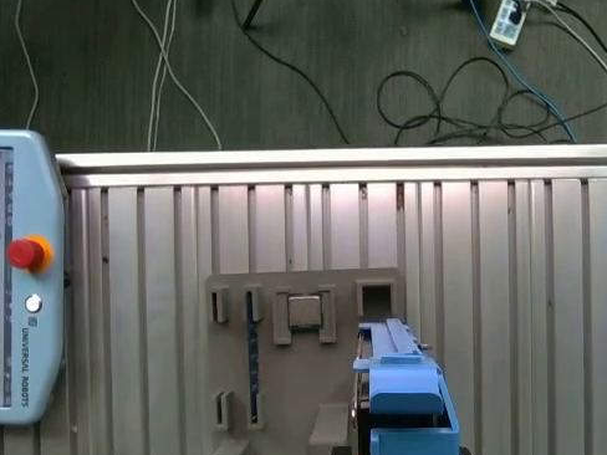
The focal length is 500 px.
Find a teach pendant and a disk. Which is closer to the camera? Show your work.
Teach pendant: at (9, 286), depth ~ 49.5 cm
Disk: at (407, 435), depth ~ 11.6 cm
Depths: 11.6 < 49.5
Closer to the camera: disk
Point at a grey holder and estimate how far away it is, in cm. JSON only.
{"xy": [331, 386], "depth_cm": 52.4}
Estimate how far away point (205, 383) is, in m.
0.530
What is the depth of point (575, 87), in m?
1.373
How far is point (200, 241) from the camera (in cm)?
53.2
